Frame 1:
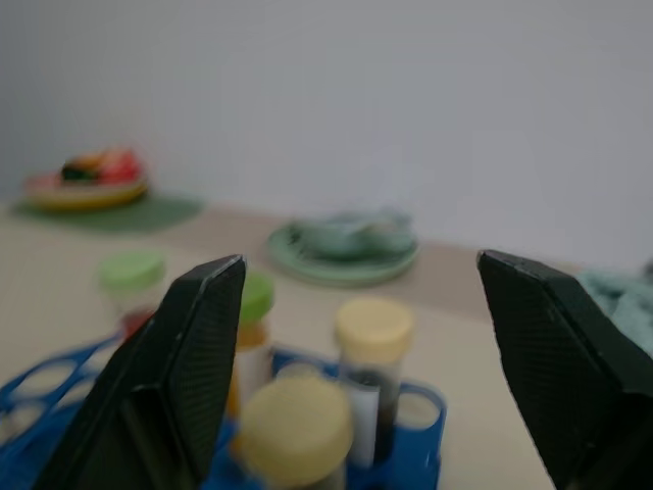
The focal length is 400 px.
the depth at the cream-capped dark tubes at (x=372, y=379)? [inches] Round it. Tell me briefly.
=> The cream-capped dark tubes at (x=372, y=379) sits about 7 in away.
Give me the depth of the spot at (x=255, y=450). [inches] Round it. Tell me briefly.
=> 5 in or so.
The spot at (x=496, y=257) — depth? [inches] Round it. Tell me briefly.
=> Somewhere near 4 in.
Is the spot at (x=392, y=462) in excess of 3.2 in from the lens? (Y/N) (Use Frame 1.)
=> Y.
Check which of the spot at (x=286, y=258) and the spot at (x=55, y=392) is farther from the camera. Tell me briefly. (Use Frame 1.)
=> The spot at (x=286, y=258), I'd say.
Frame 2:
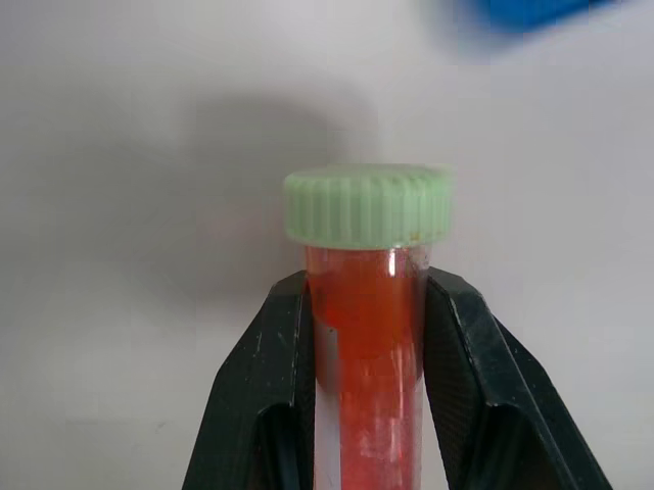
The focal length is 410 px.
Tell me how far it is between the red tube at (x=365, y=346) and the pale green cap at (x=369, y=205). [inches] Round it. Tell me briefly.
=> Roughly 1 in in a straight line.
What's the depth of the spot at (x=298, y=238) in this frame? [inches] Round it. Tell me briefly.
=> That's 3 in.
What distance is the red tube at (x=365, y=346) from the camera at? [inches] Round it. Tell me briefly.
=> Looks like 3 in.
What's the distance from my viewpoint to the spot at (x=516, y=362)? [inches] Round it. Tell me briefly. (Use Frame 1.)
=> Roughly 3 in from the viewpoint.
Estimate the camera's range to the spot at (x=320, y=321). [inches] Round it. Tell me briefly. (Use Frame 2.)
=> The spot at (x=320, y=321) sits about 3 in away.
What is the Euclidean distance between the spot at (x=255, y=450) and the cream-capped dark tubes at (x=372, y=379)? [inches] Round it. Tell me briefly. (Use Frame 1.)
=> Close to 3 in.
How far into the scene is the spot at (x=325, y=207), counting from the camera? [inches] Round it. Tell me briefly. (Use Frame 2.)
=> 3 in from the camera.
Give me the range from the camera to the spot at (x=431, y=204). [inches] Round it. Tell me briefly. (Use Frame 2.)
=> Roughly 3 in from the viewpoint.
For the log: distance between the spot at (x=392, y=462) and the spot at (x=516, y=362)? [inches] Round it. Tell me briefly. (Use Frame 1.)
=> My estimate is 6 in.
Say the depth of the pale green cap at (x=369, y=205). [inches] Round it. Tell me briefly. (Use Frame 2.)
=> Looks like 3 in.
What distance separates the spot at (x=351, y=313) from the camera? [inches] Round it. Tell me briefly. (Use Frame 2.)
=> Around 3 in.
